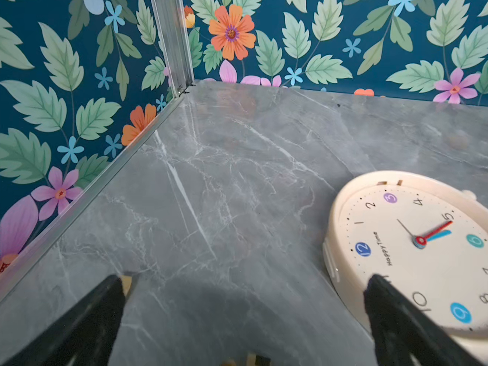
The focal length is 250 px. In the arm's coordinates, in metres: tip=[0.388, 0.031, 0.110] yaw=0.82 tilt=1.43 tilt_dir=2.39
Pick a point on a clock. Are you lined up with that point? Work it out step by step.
Clock: pixel (413, 230)
Where the gripper would land if it went straight down: below the image
Offset right in the image ~ 0.123 m
Offset up in the image ~ 0.070 m
Image right, in the arm's axes = (cos(yaw), sin(yaw)) = (cos(0.82), sin(0.82)) = (0.682, 0.731)
Image up, in the arm's axes = (-sin(yaw), cos(yaw)) = (-0.731, 0.682)
Move = offset right * image right + offset up * image up = 0.123 * (0.682, 0.731) + 0.070 * (-0.731, 0.682) = (0.033, 0.138) m
New position = tip + move = (0.388, 0.031) + (0.033, 0.138) = (0.421, 0.169) m
Length of the move = sqrt(0.033**2 + 0.138**2) = 0.142 m
Lined up (within 0.02 m)? 0.142 >= 0.02, so no
